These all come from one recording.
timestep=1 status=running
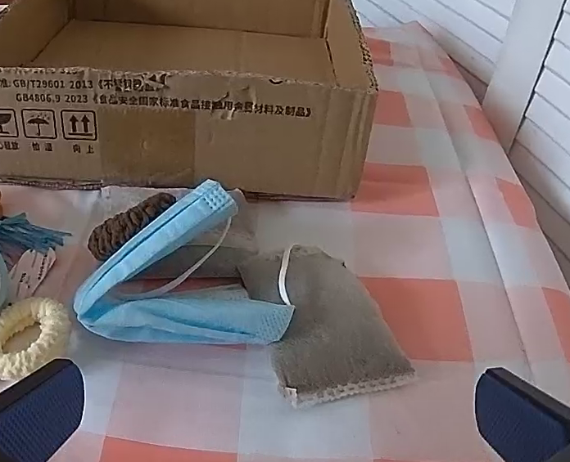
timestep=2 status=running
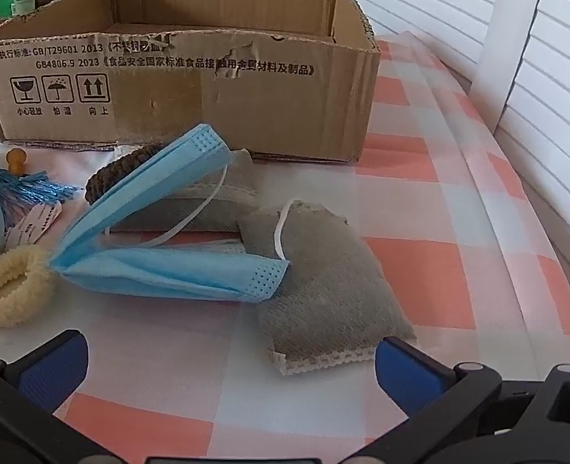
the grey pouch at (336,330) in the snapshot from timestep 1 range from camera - 11 inches
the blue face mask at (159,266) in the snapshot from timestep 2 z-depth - 6 inches
